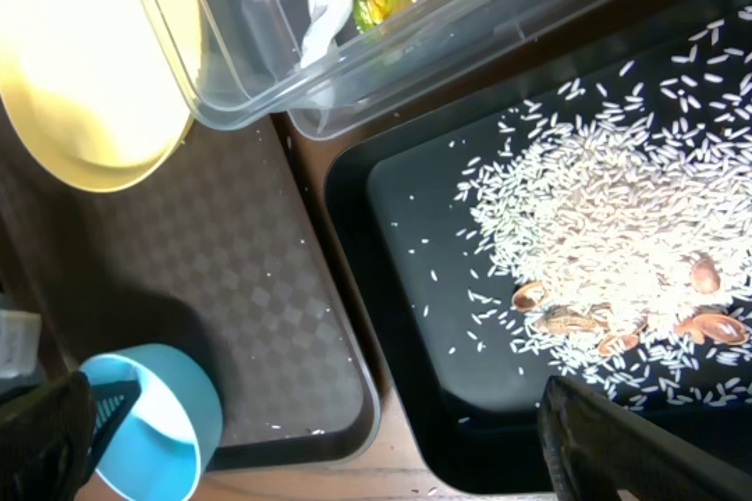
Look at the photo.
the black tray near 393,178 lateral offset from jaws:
right 4.4 cm
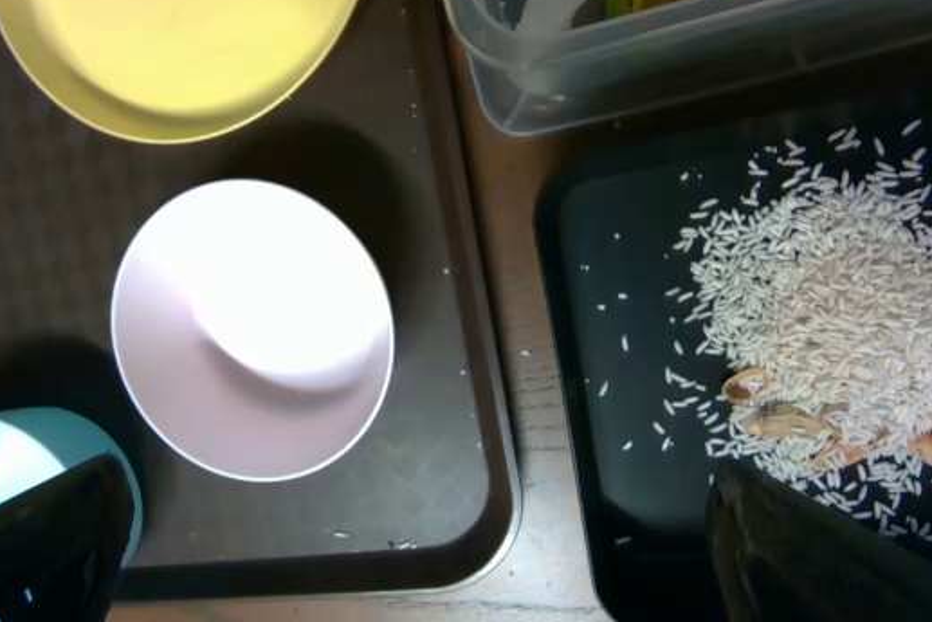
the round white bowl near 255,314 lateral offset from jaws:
left 7.4 cm
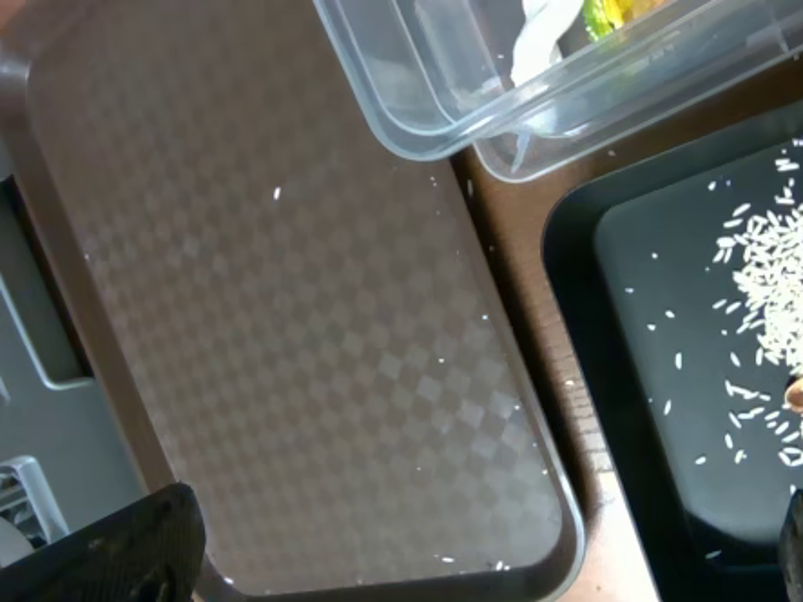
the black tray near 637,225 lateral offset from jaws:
right 6.1 cm
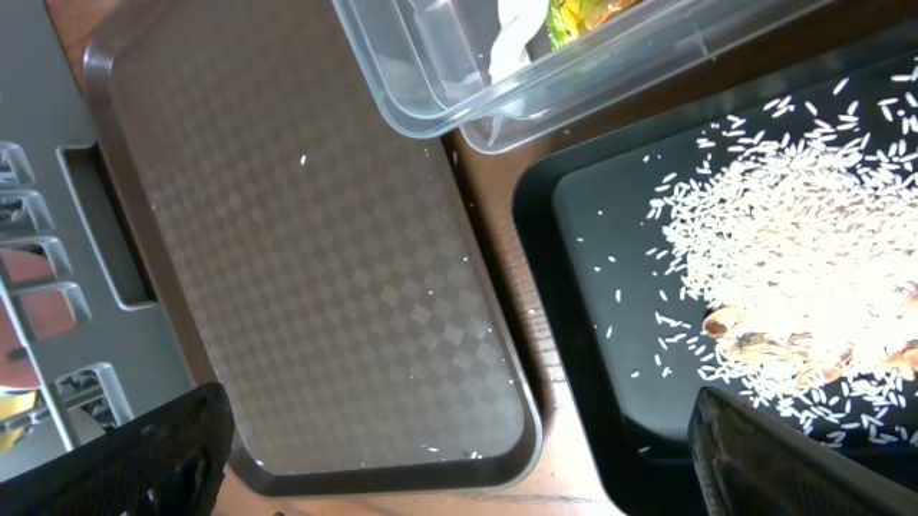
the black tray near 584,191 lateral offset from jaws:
right 6.6 cm
